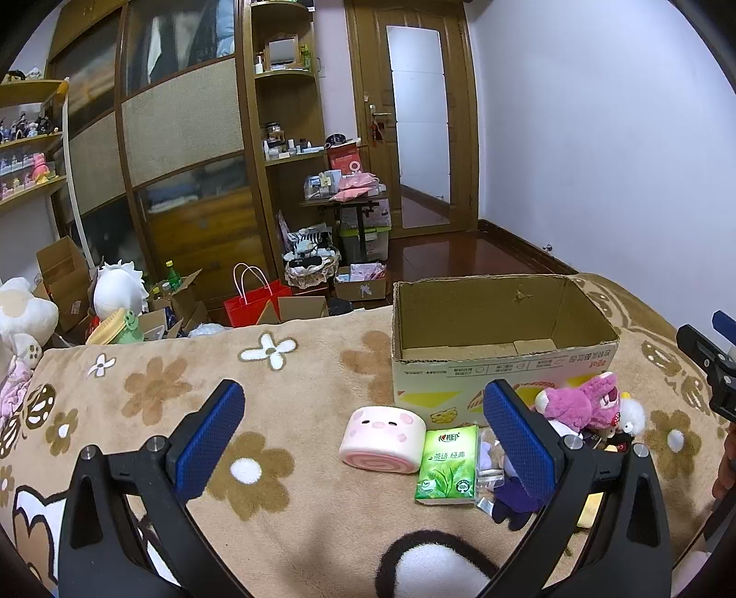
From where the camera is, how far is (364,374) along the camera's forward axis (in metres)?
0.372

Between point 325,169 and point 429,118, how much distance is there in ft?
3.146

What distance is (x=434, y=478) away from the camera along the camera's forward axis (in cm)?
21.0

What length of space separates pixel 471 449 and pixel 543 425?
0.184 m

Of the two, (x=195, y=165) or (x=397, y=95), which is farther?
(x=397, y=95)

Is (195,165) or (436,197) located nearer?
(195,165)

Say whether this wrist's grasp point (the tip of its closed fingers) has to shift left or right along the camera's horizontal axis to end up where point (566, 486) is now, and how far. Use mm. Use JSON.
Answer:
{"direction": "right", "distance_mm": 50}

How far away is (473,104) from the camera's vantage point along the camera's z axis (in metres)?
1.642

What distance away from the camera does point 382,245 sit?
5.492 feet

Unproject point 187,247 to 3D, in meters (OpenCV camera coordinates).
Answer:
(-0.933, -0.283, 1.276)

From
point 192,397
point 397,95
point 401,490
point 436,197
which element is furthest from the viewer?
point 436,197

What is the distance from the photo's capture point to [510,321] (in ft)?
1.180

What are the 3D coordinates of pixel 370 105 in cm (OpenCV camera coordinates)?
(4.5, -129.6, 156.5)

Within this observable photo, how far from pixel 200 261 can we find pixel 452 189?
1.801 meters

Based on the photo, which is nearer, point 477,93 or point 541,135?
point 541,135

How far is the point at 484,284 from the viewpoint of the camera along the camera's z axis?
1.104 ft

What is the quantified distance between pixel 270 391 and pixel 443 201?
2.072 meters

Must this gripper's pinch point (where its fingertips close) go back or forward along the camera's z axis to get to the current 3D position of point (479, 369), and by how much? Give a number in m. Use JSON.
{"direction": "forward", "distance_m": 0.093}

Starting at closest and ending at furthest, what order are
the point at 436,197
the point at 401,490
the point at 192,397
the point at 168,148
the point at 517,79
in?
1. the point at 401,490
2. the point at 192,397
3. the point at 168,148
4. the point at 517,79
5. the point at 436,197

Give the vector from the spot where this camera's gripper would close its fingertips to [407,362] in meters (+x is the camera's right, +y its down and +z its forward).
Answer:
(0.036, 0.016, 0.097)

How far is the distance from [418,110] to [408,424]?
6.814ft

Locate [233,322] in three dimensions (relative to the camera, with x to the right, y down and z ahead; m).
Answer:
(-0.431, 0.073, 0.870)

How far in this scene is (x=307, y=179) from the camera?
1.285 m

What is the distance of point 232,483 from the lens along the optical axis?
0.234 metres

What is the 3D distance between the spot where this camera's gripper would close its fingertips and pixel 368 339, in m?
0.304

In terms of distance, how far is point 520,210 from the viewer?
1.664 metres

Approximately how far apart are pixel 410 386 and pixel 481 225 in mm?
2228
